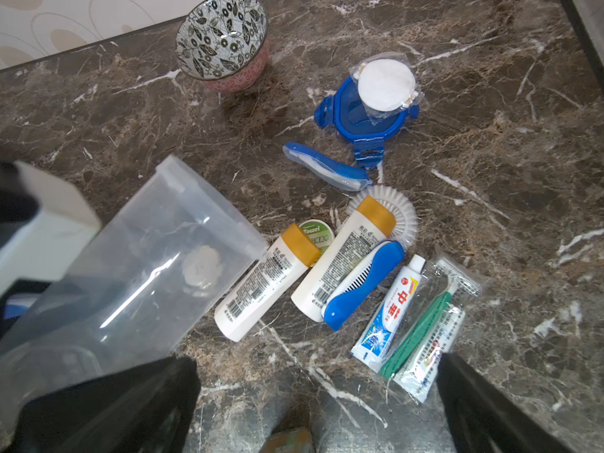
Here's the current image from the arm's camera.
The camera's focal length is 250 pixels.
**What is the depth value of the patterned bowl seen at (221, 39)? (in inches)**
13.6 in.

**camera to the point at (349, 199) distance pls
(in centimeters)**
28.0 cm.

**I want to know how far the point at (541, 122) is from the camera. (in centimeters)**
24.7 cm.

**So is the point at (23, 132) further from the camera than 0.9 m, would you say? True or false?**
False.

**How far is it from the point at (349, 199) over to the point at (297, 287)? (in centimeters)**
10.5 cm.

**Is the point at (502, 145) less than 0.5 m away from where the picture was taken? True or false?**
True.

